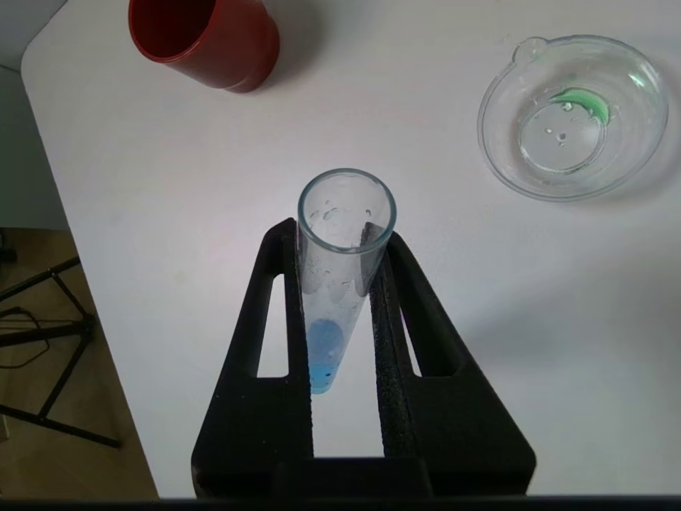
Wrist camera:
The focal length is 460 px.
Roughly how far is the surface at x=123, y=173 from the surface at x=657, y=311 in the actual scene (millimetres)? around 442 mm
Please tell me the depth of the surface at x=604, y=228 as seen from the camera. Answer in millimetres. around 288 mm
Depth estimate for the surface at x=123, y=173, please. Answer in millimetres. around 436 mm
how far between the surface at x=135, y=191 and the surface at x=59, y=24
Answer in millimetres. around 226 mm
